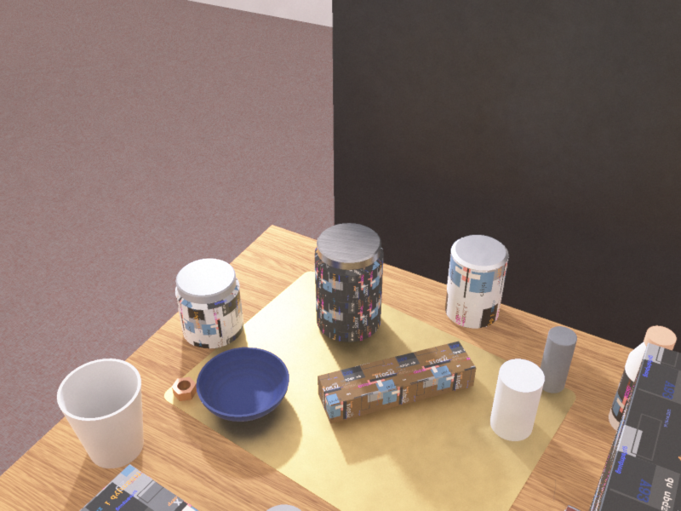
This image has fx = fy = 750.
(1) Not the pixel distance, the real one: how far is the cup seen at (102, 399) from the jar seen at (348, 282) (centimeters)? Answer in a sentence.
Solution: Measured point to point, the cup seen at (102, 399) and the jar seen at (348, 282) are 32.0 cm apart.
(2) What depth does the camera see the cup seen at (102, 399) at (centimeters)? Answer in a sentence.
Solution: The cup seen at (102, 399) appears at a camera distance of 86.3 cm.
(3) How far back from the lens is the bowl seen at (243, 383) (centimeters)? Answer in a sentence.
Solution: The distance from the camera to the bowl seen at (243, 383) is 93.7 cm.
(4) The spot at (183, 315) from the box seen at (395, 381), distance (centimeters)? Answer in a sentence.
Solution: The direct distance between the spot at (183, 315) and the box seen at (395, 381) works out to 28.5 cm.
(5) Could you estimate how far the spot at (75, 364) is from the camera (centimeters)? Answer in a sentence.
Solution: The spot at (75, 364) lies at roughly 208.2 cm from the camera.
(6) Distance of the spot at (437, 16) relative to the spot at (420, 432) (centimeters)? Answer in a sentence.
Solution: Between the spot at (420, 432) and the spot at (437, 16), the distance is 60.7 cm.
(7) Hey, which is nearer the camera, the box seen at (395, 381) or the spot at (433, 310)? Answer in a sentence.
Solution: In the comparison between the box seen at (395, 381) and the spot at (433, 310), the closer to the camera is the box seen at (395, 381).
